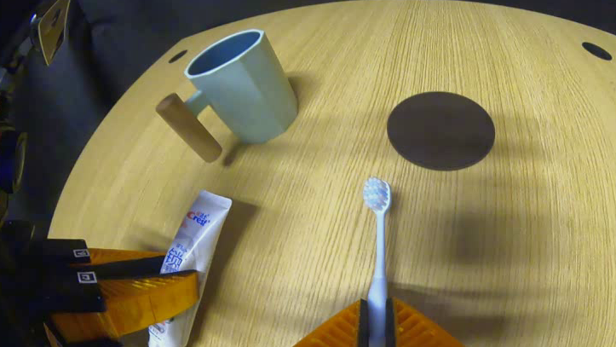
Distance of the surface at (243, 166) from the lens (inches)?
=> 9.9 inches
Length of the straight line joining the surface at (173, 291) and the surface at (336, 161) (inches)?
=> 6.5 inches
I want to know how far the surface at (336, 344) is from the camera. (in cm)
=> 9.2 centimetres
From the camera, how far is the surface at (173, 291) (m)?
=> 0.143 metres
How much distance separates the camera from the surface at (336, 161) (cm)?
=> 21.9 centimetres
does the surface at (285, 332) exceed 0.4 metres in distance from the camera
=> no
